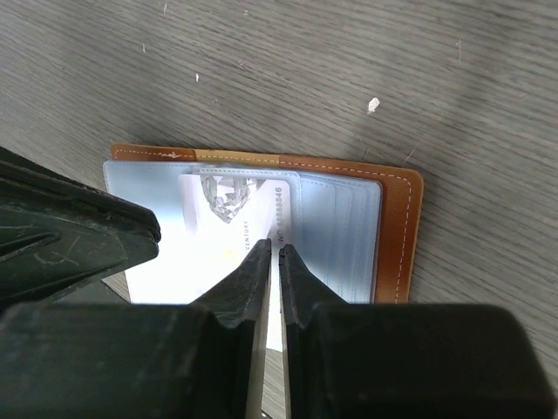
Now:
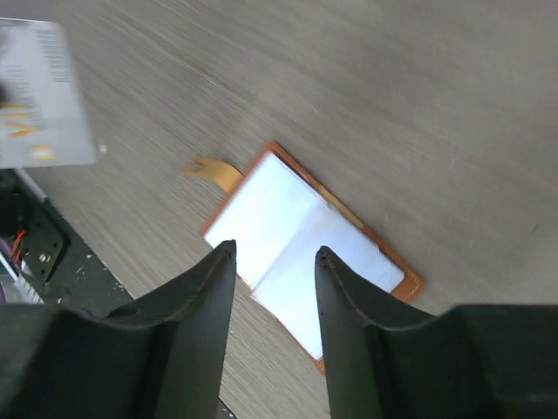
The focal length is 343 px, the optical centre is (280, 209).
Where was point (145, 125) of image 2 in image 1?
[16, 29]
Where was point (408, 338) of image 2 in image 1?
on the gripper
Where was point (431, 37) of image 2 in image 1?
out of view
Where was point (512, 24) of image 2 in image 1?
out of view
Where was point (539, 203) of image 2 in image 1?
out of view
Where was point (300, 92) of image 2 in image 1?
out of view
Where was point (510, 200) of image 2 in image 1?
out of view
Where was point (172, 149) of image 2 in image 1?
[63, 56]
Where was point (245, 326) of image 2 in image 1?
hidden
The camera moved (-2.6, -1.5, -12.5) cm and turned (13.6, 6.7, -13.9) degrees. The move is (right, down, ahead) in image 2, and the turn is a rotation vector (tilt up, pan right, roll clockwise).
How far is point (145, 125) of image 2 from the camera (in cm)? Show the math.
Same point in image 1: (16, 29)
Lens distortion: small
Without the rotation = (16, 29) rotated by (-13.6, -6.7, 13.9) degrees = (24, 52)
Shift in x = 24 - 145 = -121 px
Pixels from centre = 24 - 280 = -256 px
Depth = (focal length * move right - pixels from centre * move ahead) / shift = (343 * (-2.6) - (-256) * (-12.5)) / (-121) = (-891.8 - 3200) / (-121) = -4091.8 / (-121) = 33.8 cm
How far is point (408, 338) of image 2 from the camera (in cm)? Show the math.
Same point in image 1: it moves with the camera, so can't triangulate
Depth ≈ 4.5 cm
